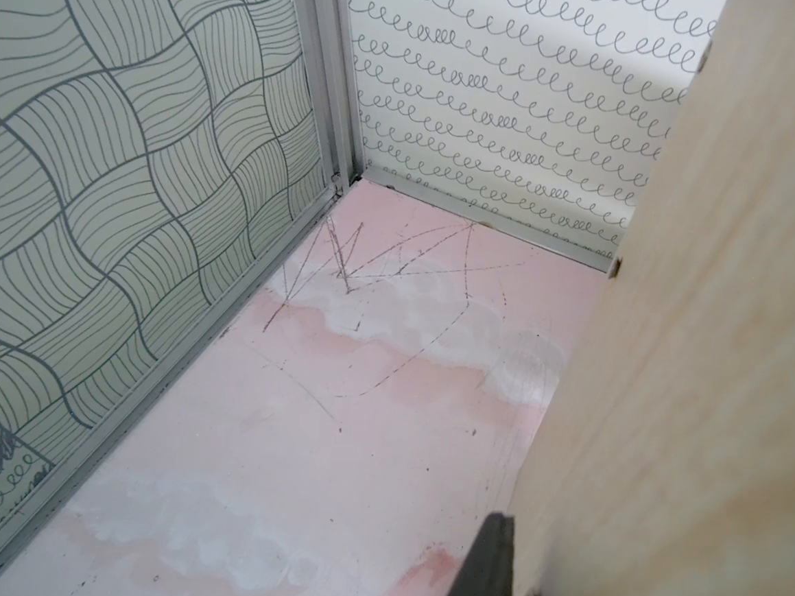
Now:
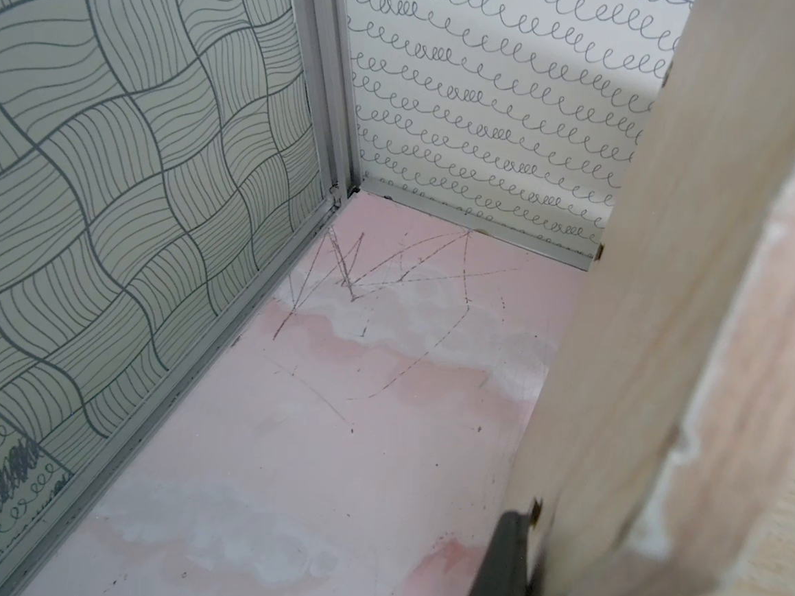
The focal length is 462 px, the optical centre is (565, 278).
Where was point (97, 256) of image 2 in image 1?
[74, 240]
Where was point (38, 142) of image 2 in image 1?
[4, 118]
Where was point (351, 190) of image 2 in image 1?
[353, 178]
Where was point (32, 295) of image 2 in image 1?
[2, 280]
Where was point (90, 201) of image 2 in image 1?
[66, 182]
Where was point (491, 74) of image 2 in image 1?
[496, 58]
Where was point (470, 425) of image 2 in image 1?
[465, 428]
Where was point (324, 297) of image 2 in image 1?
[318, 288]
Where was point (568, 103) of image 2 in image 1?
[577, 90]
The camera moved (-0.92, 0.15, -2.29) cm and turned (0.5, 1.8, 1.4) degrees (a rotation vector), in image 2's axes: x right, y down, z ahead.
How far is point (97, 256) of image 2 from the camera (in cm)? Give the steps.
Same point in image 1: (74, 240)
Lens distortion: small
Without the rotation = (74, 240) rotated by (-0.5, -1.8, -1.4) degrees = (42, 255)
Disparity in x = 42 - 97 = -55 px
Pixels from centre = 42 - 565 = -523 px
Depth = (focal length × move right - pixels from centre × move ahead) / disparity = (462 × (-0.92) - (-523) × (-2.29)) / (-55) = (-425.04 - 1197.67) / (-55) = -1622.71 / (-55) = 29.5 cm
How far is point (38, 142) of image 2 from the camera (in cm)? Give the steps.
Same point in image 1: (4, 118)
Lens distortion: small, but non-square pixels can throw off triangulation
Estimated depth ≈ 24.3 cm
